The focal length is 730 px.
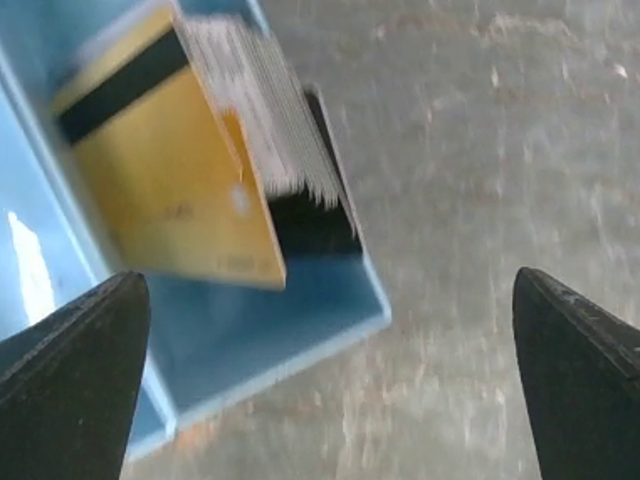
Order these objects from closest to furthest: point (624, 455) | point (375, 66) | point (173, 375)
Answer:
point (624, 455)
point (173, 375)
point (375, 66)

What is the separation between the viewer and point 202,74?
209 millimetres

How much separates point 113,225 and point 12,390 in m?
0.181

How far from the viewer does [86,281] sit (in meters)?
0.276

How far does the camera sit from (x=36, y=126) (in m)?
0.202

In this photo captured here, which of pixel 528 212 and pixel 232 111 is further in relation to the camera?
pixel 528 212

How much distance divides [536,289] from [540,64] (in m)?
0.199

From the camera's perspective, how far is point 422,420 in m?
0.311

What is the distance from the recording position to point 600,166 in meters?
0.314

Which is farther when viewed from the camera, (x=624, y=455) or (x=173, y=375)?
(x=173, y=375)

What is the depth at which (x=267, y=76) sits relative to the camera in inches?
8.31

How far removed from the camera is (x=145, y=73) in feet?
0.726

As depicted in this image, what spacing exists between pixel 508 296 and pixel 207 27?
0.176 meters

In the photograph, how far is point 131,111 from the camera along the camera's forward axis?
23.4 cm

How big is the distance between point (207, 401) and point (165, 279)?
7.3 cm

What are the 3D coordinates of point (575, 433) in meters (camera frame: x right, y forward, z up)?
(0.039, 0.111, -0.030)

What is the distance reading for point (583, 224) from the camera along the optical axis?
0.315 meters

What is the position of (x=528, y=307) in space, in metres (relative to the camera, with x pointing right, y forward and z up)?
(0.039, 0.136, -0.013)

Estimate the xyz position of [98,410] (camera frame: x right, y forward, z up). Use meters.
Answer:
(-0.036, 0.119, -0.027)

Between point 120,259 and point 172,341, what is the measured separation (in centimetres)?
3.8

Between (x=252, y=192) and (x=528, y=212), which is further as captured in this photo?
(x=528, y=212)

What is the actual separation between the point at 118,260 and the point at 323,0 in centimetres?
12.9

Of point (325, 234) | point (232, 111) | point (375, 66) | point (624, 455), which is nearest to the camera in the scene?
point (624, 455)
